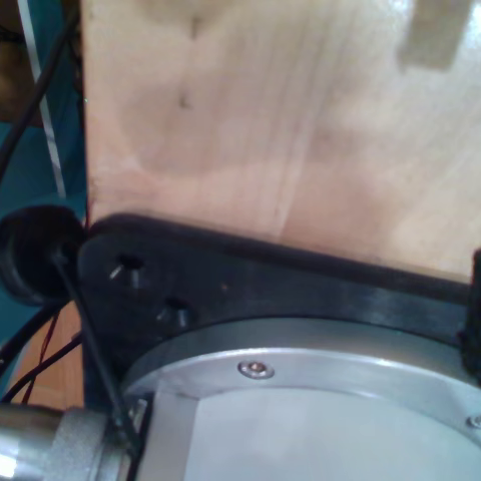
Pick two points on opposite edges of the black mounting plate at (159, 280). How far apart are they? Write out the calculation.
Physical size ≈ 7.5 cm
Opposite edges: (86, 298), (393, 269)
Size in the image = √((393 − 86)² + (298 − 269)²) = 308 px
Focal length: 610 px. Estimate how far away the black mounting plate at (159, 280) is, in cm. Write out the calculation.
Distance from the camera = focal length × physical size / size in the image = 610 × 7.5 / 308 = 14.9 cm
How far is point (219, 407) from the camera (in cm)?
14.8
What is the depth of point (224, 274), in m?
0.139
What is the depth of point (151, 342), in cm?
16.6
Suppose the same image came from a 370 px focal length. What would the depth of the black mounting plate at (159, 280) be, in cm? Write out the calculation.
Distance from the camera = focal length × physical size / size in the image = 370 × 7.5 / 308 = 9.0 cm
